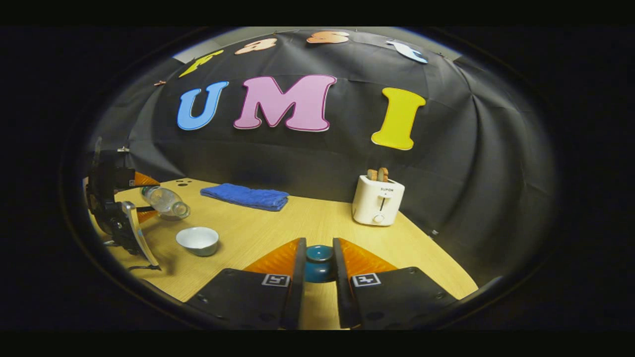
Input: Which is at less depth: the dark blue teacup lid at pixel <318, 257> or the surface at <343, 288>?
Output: the surface at <343, 288>
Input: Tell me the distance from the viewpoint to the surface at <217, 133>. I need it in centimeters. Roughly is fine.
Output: 48 centimeters
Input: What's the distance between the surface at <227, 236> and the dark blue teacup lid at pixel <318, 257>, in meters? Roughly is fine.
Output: 0.25 meters
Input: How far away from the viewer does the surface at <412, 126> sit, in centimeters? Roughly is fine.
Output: 43 centimeters
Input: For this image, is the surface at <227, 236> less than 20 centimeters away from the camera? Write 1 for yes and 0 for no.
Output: 0
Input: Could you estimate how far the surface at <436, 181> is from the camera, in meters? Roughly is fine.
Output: 0.49 meters
